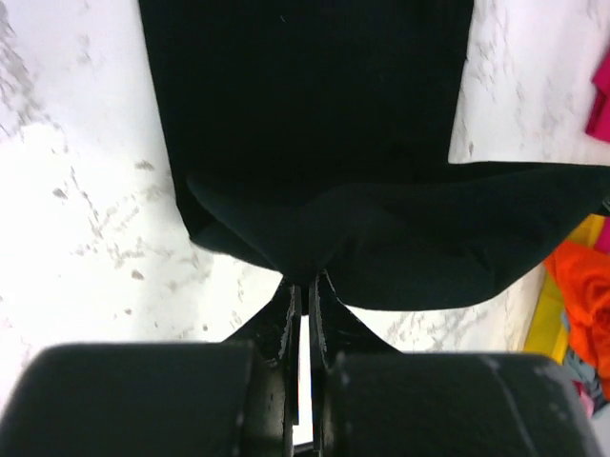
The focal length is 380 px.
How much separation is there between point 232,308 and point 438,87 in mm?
308

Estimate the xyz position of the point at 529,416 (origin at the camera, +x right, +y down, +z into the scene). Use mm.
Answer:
(18, 15, 30)

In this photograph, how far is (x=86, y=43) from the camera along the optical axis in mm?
254

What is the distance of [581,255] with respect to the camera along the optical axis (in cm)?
51.0

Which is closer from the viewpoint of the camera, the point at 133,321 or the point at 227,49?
the point at 227,49

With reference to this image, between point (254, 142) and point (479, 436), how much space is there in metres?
0.309

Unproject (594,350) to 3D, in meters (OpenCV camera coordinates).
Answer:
(0.406, 0.173, 0.529)

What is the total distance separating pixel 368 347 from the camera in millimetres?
76

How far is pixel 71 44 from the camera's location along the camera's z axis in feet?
0.822

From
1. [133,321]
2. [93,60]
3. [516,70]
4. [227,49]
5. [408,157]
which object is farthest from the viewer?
[516,70]

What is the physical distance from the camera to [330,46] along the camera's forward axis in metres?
0.322

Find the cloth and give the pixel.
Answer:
(315,143)

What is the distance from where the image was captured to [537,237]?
21.8cm

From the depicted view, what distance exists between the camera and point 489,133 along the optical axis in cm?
45.0

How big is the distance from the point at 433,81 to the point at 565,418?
403mm

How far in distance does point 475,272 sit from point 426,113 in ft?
0.777

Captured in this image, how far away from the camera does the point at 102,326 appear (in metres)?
0.310

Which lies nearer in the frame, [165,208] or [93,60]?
[93,60]
